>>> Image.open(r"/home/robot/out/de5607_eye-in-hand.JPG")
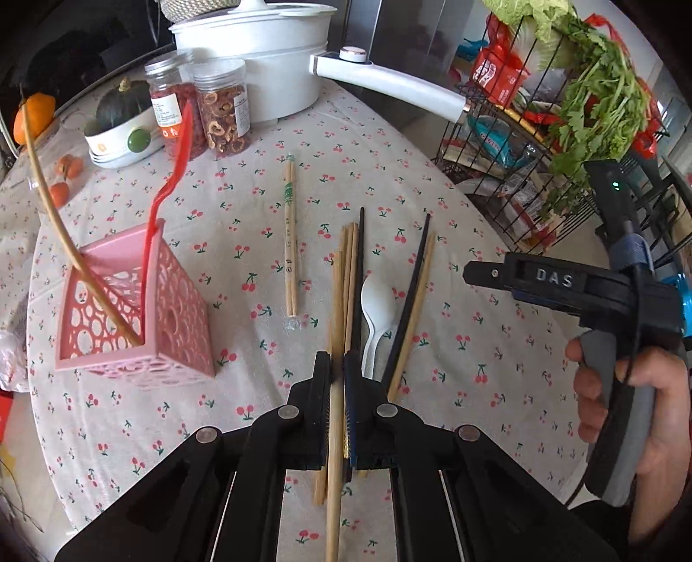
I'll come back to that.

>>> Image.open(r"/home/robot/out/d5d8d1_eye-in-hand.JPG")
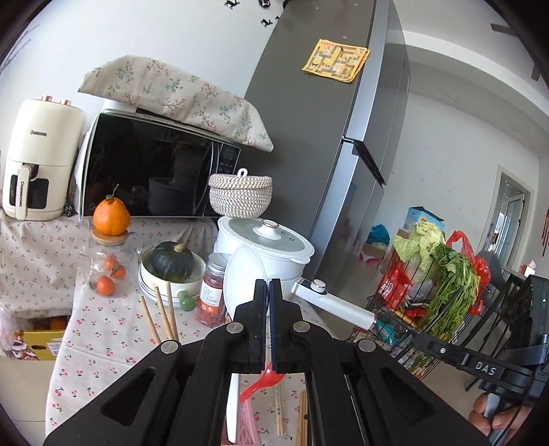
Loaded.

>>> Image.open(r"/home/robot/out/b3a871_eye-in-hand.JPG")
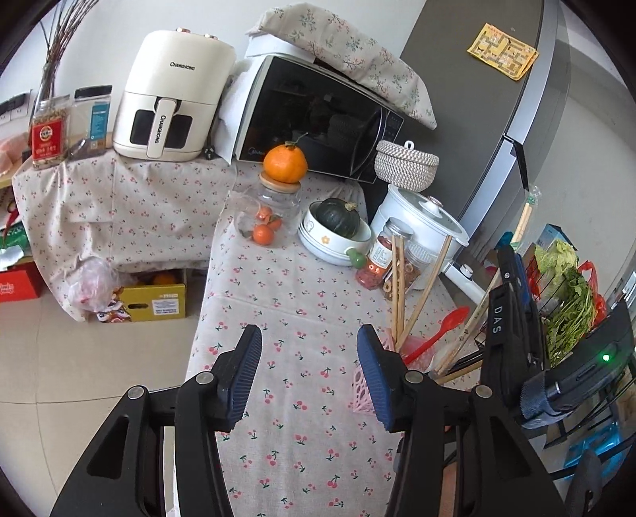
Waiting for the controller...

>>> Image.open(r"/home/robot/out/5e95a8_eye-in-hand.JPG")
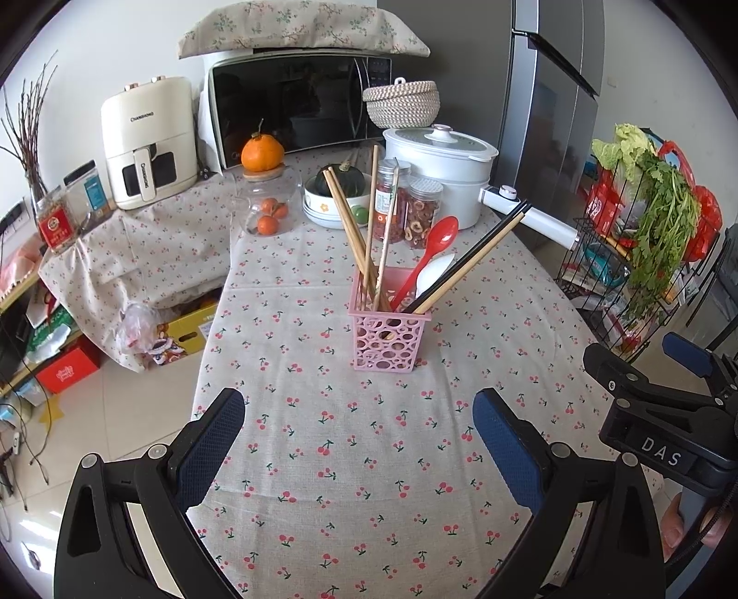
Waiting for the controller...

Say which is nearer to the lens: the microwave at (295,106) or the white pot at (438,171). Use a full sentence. Measured from the camera, the closer of the microwave at (295,106) and the white pot at (438,171) is the white pot.
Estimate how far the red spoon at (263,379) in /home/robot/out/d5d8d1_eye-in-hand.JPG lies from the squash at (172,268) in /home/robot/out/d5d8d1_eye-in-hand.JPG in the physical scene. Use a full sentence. The distance separating the squash at (172,268) in /home/robot/out/d5d8d1_eye-in-hand.JPG and the red spoon at (263,379) in /home/robot/out/d5d8d1_eye-in-hand.JPG is roughly 29.9 cm.
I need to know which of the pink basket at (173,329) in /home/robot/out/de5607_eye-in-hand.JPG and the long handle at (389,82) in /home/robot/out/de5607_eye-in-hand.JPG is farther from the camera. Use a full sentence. Of the pink basket at (173,329) in /home/robot/out/de5607_eye-in-hand.JPG and the long handle at (389,82) in /home/robot/out/de5607_eye-in-hand.JPG, the camera is farther from the long handle.
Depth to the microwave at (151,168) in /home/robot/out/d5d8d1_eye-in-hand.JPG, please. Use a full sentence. The microwave at (151,168) in /home/robot/out/d5d8d1_eye-in-hand.JPG appears at a camera distance of 46.0 cm.
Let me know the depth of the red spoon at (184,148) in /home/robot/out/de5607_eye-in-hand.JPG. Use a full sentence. The scene depth at the red spoon at (184,148) in /home/robot/out/de5607_eye-in-hand.JPG is 9.4 cm.
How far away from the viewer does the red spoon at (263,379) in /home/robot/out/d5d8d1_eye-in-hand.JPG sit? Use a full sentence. The depth of the red spoon at (263,379) in /home/robot/out/d5d8d1_eye-in-hand.JPG is 18.4 cm.
